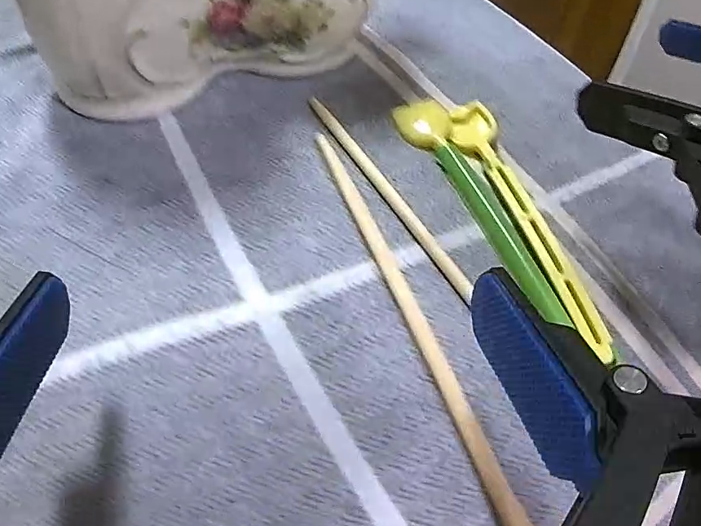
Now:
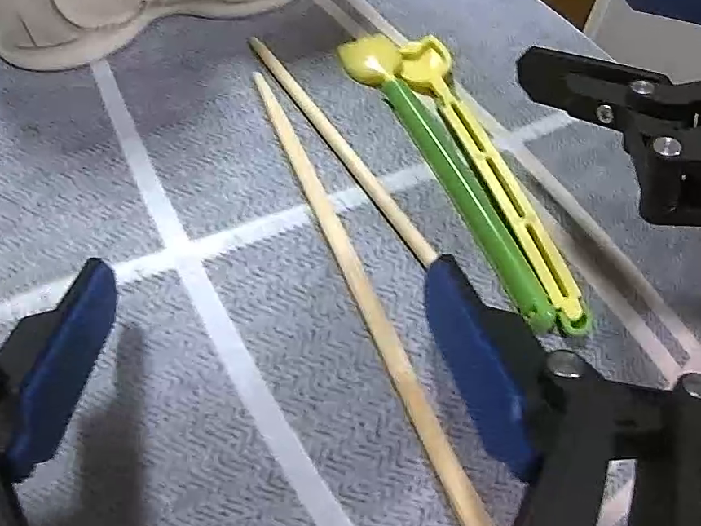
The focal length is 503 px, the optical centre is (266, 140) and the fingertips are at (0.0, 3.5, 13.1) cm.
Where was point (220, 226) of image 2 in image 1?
[296, 281]
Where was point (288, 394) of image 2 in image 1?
[364, 433]
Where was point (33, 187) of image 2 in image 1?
[110, 238]
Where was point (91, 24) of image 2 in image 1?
[161, 79]
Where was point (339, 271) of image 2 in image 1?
[404, 323]
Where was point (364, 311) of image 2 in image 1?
[427, 357]
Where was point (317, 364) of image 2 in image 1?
[388, 406]
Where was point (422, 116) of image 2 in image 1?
[471, 177]
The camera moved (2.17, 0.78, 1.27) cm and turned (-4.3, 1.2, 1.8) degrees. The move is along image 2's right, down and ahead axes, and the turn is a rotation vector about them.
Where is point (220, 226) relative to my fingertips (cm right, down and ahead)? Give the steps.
Same point in image 1: (296, 281)
Lens distortion: small
With the camera's turn undone = (296, 281) rotated by (4.3, -1.2, -1.8) degrees = (289, 240)
Parallax in x = 289 - 220 = 69 px
Pixels from centre = 289 - 266 = 23 px
Depth = (focal length × move right - pixels from centre × move ahead) / parallax = (503 × 2.17 - 23 × 1.27) / 69 = (1091.51 - 29.21) / 69 = 1062.3 / 69 = 15.4 cm
Right of the camera = (x - centre x) × depth / focal length = (220 - 266) × 15.4 / 503 = -1.4 cm
Down from the camera = (y - centre y) × depth / focal length = (226 - 140) × 15.4 / 503 = 2.6 cm
Offset = (right, down, depth) - fingertips = (-1.4, 2.6, 15.4) - (0.0, 3.5, 13.1) = (-1.4, -0.9, 2.3) cm
Is that point where the fingertips would close? no
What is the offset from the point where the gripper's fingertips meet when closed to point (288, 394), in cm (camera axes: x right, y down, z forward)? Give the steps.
Same point in image 1: (364, 433)
Lens distortion: too large to triangulate
Depth by eye ≈ 11.7 cm
Right of the camera ≈ 0.6 cm
Down from the camera ≈ 6.5 cm
Offset = (right, down, depth) - fingertips = (0.6, 6.5, 11.7) - (0.0, 3.5, 13.1) = (0.6, 3.0, -1.4) cm
Is that point where the fingertips would close? no
